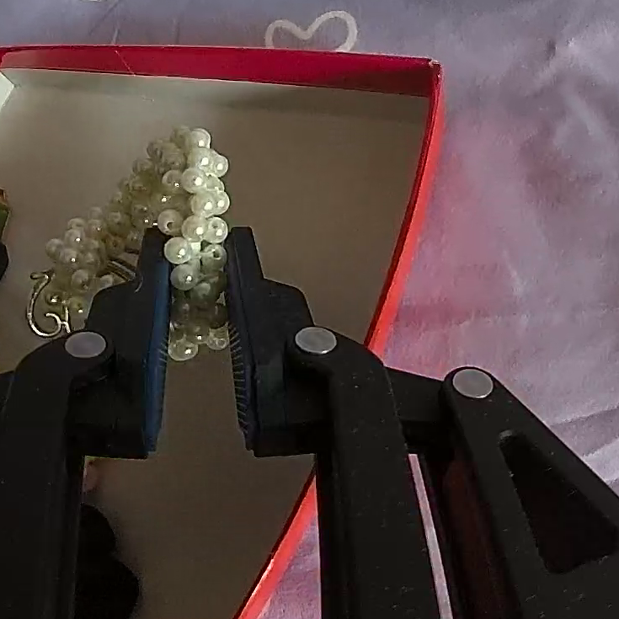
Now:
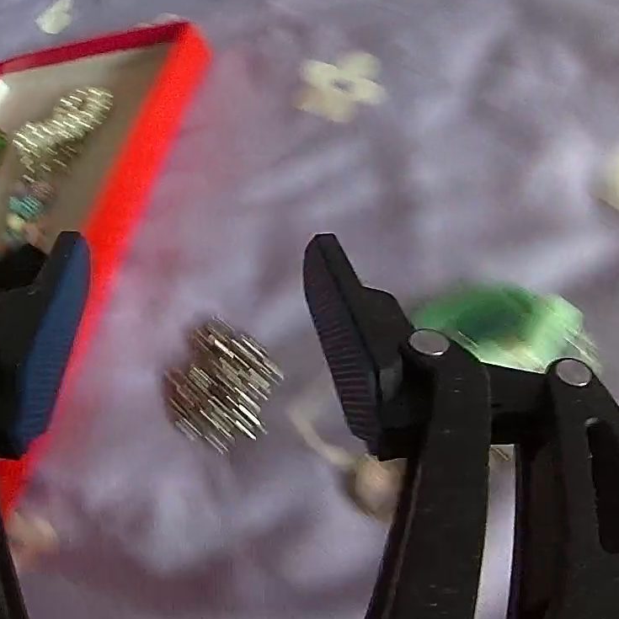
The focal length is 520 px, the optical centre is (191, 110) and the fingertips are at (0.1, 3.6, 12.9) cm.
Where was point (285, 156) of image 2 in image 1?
[618, 408]
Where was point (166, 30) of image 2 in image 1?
[386, 72]
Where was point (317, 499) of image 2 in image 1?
out of view
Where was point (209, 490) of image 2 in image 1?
out of view
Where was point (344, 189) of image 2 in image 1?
out of view
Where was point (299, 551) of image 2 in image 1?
out of view
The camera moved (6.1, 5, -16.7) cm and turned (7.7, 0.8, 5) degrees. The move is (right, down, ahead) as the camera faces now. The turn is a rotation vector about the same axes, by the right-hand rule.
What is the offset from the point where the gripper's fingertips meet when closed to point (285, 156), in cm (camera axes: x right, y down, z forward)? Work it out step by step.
Match in image 1: (618, 408)
Lens distortion: too large to triangulate
Depth by eye ~ 23.2 cm
Right of the camera = (x - centre x) * depth / focal length = (285 - 191) * 23.2 / 520 = 4.2 cm
Down from the camera = (y - centre y) * depth / focal length = (156 - 110) * 23.2 / 520 = 2.1 cm
From the fingertips = (right, down, depth) - fingertips = (4.2, 2.1, 23.2) - (0.1, 3.6, 12.9) = (4.1, -1.5, 10.3) cm
Between the fingers? no
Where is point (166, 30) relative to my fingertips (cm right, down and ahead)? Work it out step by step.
Match in image 1: (386, 72)
Lens distortion: small
With the camera's turn undone = (386, 72) rotated by (-7.7, -0.8, -5) degrees = (376, 125)
Parallax in x = 376 - 166 = 210 px
Pixels from centre = 376 - 191 = 185 px
Depth = (focal length * move right - pixels from centre * move ahead) / parallax = (520 * 6.1 - 185 * (-16.7)) / 210 = (3172 - (-3089.5)) / 210 = 6261.5 / 210 = 29.8 cm
Right of the camera = (x - centre x) * depth / focal length = (166 - 191) * 29.8 / 520 = -1.4 cm
Down from the camera = (y - centre y) * depth / focal length = (30 - 110) * 29.8 / 520 = -4.6 cm
From the fingertips = (right, down, depth) - fingertips = (-1.4, -4.6, 29.8) - (0.1, 3.6, 12.9) = (-1.5, -8.2, 16.9) cm
Between the fingers? no
